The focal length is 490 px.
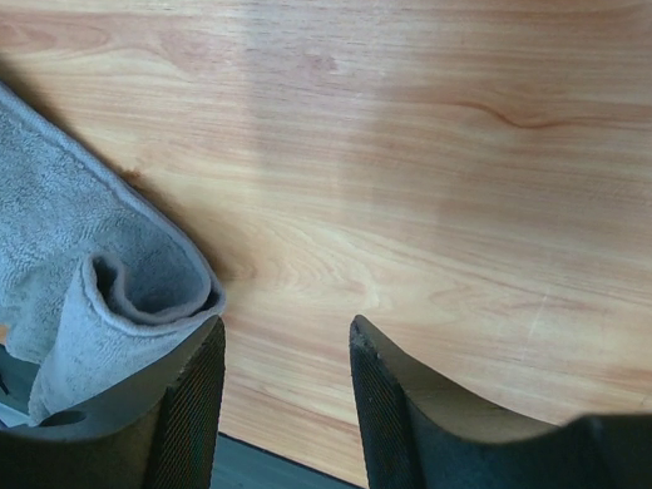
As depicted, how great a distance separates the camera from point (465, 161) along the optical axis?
0.150 m

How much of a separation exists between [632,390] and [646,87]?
0.112 m

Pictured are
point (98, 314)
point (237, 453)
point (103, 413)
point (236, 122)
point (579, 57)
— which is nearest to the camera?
point (103, 413)

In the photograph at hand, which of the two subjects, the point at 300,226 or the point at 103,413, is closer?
the point at 103,413

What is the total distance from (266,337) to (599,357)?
14.4 cm

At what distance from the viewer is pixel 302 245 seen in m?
0.196

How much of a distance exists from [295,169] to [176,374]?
99 mm

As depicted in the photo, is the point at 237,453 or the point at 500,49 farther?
the point at 237,453

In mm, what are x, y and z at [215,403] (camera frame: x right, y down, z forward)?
(-28, 40, 118)

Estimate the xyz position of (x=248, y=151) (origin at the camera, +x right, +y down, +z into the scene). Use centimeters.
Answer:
(-2.8, -3.4, 17.8)

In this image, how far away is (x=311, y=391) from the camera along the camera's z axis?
25.8cm

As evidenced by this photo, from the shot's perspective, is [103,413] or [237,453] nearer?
[103,413]

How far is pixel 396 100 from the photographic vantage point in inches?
5.78

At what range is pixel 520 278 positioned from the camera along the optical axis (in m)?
0.168

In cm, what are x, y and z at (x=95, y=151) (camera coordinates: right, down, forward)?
(-10.1, -4.1, 20.8)

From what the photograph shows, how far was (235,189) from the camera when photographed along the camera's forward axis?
0.628 feet

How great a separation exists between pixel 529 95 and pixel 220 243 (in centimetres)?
13.5

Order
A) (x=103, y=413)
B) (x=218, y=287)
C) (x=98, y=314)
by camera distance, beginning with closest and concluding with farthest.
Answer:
(x=103, y=413)
(x=98, y=314)
(x=218, y=287)

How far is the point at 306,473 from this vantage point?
31.7cm

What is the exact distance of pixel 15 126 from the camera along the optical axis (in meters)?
0.202

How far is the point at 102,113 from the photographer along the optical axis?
0.193 m

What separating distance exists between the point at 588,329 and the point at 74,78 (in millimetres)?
212

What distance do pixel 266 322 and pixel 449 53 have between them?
150 millimetres
